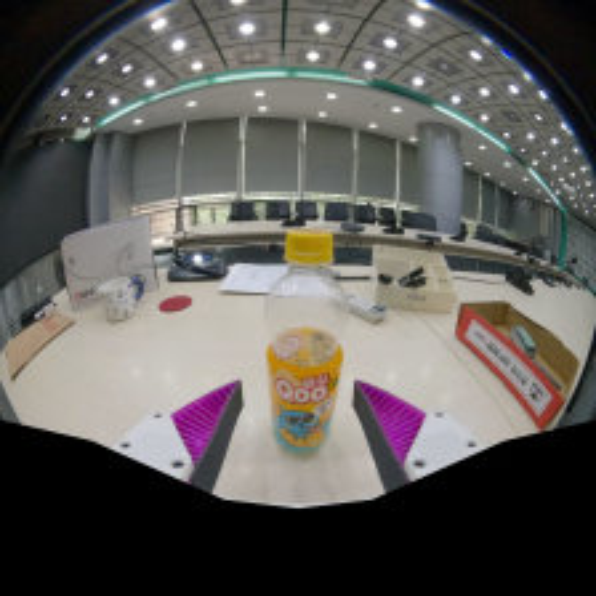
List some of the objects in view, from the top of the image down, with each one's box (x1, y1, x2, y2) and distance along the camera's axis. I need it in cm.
- black office chair: [295, 200, 319, 221], 496.4 cm
- black office chair: [325, 202, 349, 221], 496.5 cm
- black office chair: [266, 202, 290, 221], 457.6 cm
- black office chair: [229, 202, 255, 221], 459.0 cm
- black office chair: [354, 205, 375, 224], 513.3 cm
- black office chair: [378, 208, 396, 226], 568.3 cm
- black office chair: [402, 210, 436, 231], 308.5 cm
- black office chair: [474, 224, 495, 245], 309.9 cm
- orange juice bottle: [266, 231, 349, 452], 14.2 cm
- beige storage box: [372, 245, 458, 314], 49.0 cm
- white paper sheet: [218, 263, 287, 295], 66.2 cm
- white patterned mug: [98, 277, 144, 322], 41.1 cm
- red round coaster: [160, 295, 192, 314], 51.6 cm

